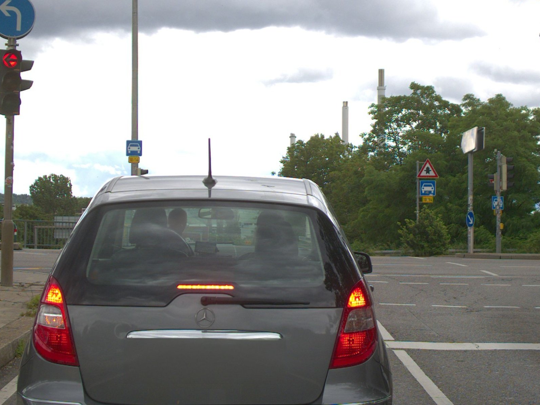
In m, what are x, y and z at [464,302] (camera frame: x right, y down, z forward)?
(2.76, 1.41, 16.43)

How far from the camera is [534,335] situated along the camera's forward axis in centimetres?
1239

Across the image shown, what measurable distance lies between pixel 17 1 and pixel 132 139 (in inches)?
1029

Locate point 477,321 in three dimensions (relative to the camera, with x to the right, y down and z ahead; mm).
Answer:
(2498, 1418, 13923)

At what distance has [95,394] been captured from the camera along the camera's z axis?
5.09 m

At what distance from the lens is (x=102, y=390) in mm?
5052

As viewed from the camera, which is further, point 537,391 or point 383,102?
point 383,102

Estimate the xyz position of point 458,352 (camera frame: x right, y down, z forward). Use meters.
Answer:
(1.81, 1.43, 11.14)

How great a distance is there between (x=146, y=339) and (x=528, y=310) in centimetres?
1105

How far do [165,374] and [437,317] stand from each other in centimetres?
960

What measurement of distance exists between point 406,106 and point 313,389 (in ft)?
233

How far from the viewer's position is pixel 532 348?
448 inches

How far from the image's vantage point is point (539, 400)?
856 centimetres

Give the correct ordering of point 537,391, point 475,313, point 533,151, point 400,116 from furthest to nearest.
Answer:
point 400,116
point 533,151
point 475,313
point 537,391

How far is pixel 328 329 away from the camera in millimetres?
5110

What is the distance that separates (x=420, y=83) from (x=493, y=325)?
6316 centimetres

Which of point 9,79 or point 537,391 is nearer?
point 537,391

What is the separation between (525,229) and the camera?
52.6 m

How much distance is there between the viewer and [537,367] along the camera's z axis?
1024 cm

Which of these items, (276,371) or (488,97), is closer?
(276,371)

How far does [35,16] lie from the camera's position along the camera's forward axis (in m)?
15.3

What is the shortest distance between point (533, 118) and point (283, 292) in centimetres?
5325

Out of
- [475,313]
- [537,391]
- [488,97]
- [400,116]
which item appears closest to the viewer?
[537,391]
